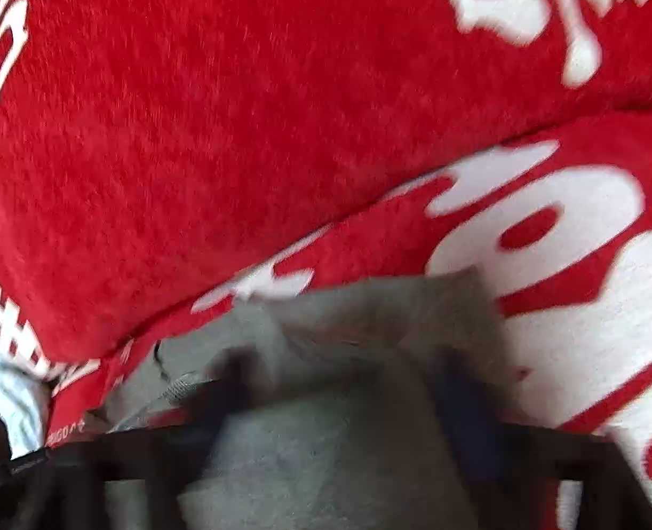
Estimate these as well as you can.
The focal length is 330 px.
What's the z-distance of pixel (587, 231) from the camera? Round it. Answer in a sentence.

Relative to the camera, pixel (587, 231) sits at a depth of 13cm.

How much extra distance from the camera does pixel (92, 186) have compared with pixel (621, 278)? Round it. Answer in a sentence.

The extra depth of pixel (92, 186) over pixel (621, 278) is 8cm.

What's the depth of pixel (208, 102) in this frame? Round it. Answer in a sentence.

Pixel (208, 102) is at a depth of 15cm.

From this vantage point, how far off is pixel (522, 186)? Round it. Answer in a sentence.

The camera sees pixel (522, 186) at a depth of 17cm.

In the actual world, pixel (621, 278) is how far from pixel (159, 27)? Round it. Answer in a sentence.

distance from pixel (621, 278) to pixel (159, 27) is roughly 27cm

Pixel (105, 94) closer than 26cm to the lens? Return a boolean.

true

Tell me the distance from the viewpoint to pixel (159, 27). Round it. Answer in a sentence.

Measured from the camera, pixel (159, 27) is 13cm away.

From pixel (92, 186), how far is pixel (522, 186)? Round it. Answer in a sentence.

The Euclidean distance from pixel (92, 186) to pixel (522, 186) measures 29cm.

